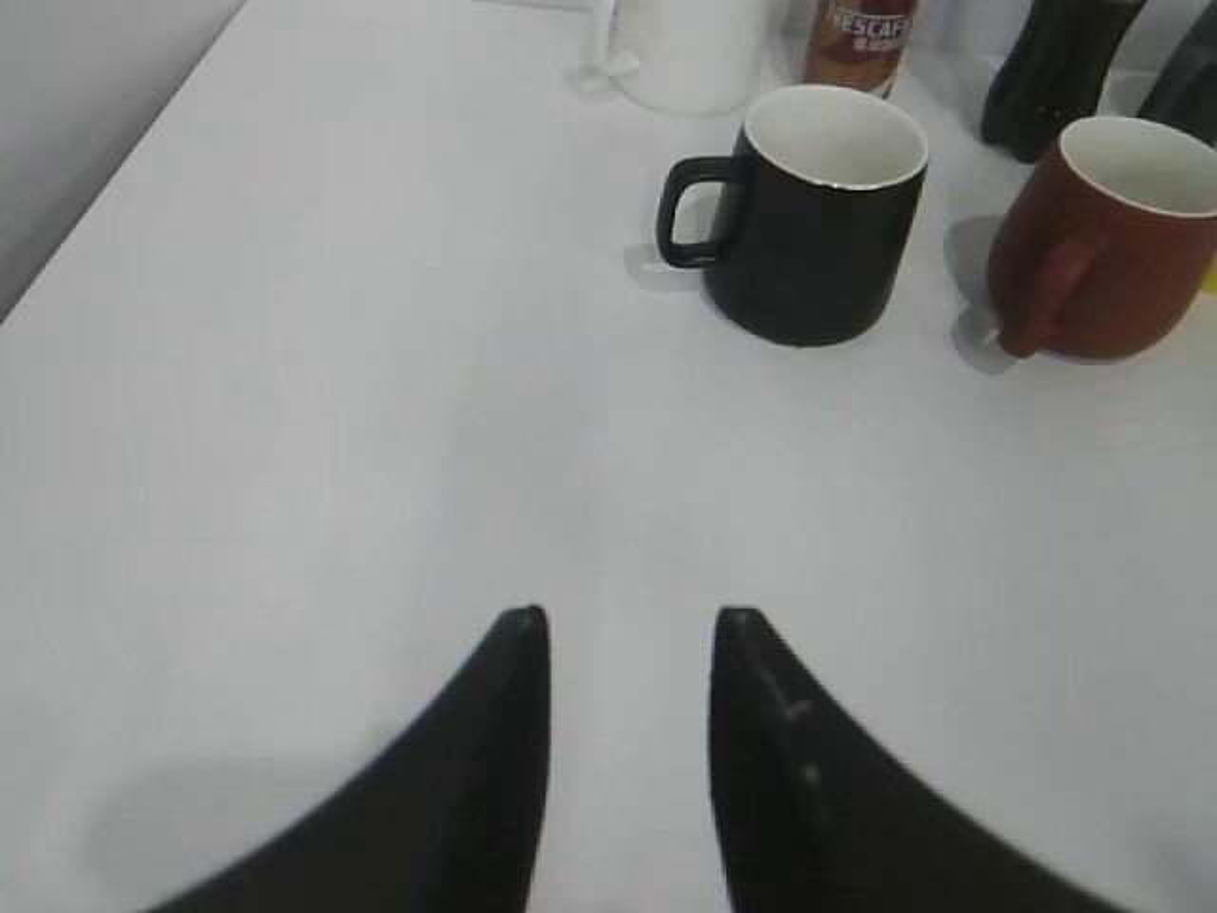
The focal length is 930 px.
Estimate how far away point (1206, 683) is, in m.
0.33
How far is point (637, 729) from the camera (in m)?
0.30
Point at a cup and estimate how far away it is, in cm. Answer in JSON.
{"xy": [767, 271], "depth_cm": 41.2}
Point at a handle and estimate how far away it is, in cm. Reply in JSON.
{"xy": [1067, 265], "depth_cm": 38.9}
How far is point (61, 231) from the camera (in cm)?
53.8
